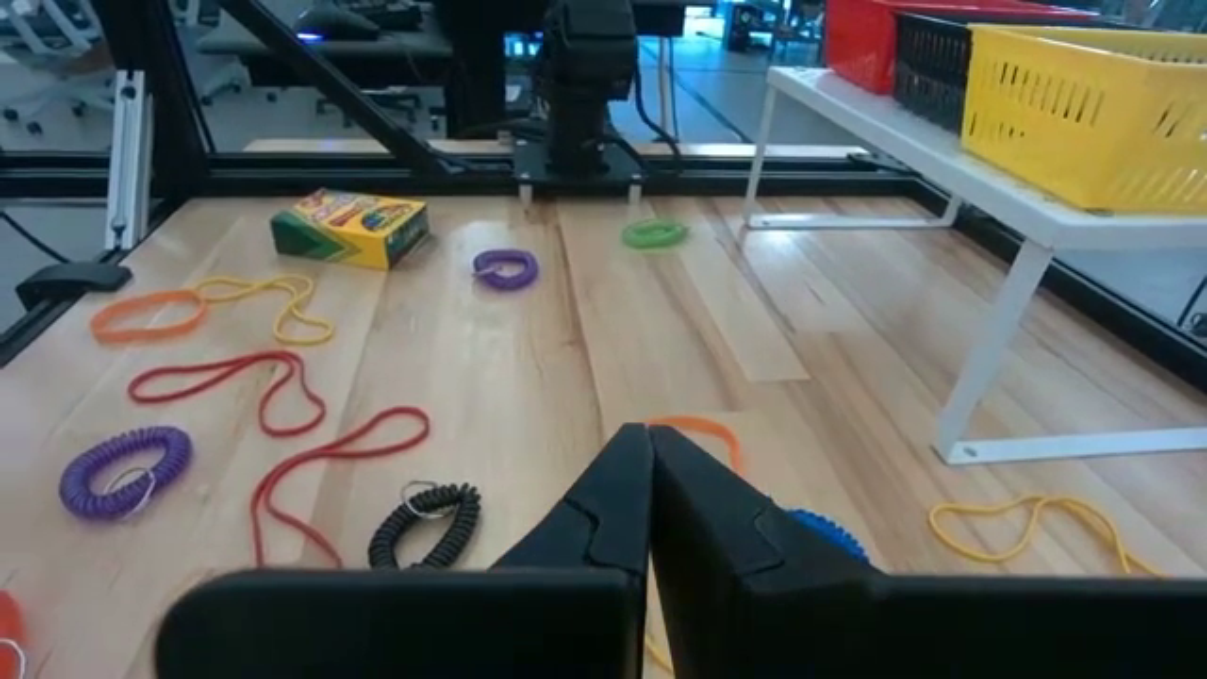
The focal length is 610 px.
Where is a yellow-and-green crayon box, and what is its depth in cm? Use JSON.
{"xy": [359, 229], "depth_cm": 45.8}
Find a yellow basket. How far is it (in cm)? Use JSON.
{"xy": [1087, 97], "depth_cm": 24.5}
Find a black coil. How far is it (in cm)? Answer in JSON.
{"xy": [449, 496], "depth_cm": 27.2}
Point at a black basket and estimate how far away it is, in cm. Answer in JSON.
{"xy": [932, 36], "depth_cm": 35.6}
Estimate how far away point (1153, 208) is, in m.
0.252
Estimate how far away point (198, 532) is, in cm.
25.9
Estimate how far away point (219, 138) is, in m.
0.625
